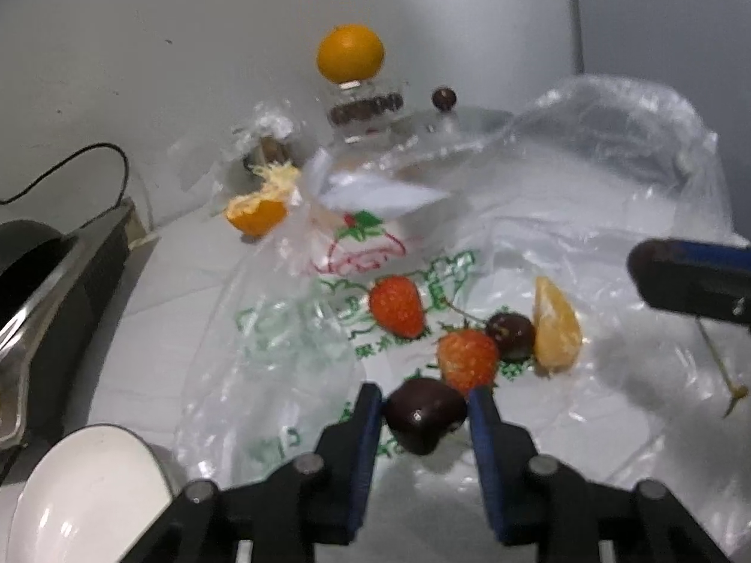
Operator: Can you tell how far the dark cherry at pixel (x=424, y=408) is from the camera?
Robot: 11.2 centimeters.
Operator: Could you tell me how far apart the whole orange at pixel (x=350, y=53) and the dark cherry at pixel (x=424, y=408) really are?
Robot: 46.2 centimeters.
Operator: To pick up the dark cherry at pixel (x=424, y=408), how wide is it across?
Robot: 2.4 centimeters.
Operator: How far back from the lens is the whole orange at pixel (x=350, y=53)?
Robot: 39.0 centimeters.
